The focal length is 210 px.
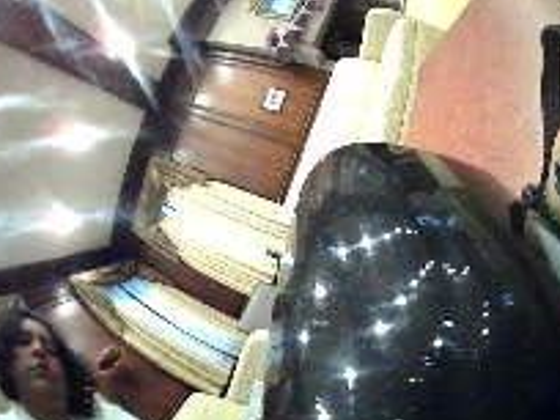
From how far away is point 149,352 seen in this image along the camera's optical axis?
2.35 meters

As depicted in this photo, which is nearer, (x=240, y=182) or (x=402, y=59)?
(x=402, y=59)

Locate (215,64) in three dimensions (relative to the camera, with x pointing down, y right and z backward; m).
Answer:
(-2.466, -1.143, -3.040)

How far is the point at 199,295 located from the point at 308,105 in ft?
11.94

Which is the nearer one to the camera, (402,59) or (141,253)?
(402,59)

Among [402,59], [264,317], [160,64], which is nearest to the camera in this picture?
[402,59]

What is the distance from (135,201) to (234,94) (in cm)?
268.7

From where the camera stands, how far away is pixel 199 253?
3348 mm

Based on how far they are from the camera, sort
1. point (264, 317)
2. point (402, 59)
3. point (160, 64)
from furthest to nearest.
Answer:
point (160, 64) > point (264, 317) > point (402, 59)

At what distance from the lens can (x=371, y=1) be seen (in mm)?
2101

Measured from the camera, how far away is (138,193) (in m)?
3.54

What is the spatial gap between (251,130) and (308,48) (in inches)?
57.96

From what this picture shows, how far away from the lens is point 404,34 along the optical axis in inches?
35.21

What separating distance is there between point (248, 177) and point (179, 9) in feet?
10.96

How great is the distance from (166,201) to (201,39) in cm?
291.2

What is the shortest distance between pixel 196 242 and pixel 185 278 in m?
0.82

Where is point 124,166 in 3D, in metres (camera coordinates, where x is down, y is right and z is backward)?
(-0.733, -2.900, -3.372)

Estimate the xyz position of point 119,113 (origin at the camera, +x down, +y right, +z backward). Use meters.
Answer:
(-1.518, -2.728, -2.803)

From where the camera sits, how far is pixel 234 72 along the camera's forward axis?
2986mm

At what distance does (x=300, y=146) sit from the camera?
2929 millimetres

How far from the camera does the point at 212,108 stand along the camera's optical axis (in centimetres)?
315.9

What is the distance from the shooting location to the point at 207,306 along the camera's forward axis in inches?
140.93

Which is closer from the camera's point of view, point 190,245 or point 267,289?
point 267,289
